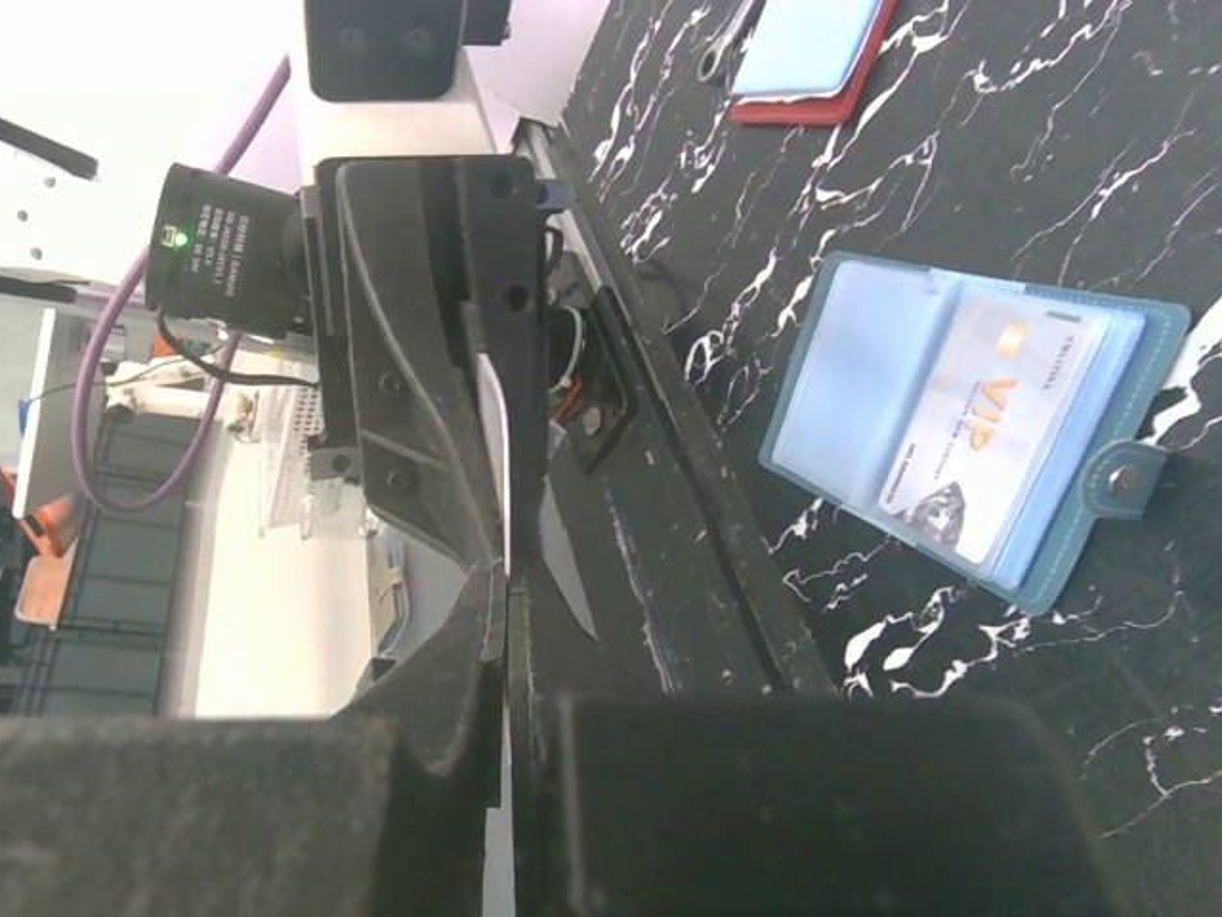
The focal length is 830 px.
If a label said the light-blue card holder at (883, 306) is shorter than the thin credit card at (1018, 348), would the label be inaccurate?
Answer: yes
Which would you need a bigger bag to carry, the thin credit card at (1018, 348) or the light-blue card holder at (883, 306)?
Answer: the light-blue card holder
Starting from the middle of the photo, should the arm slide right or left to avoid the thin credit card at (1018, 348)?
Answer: left
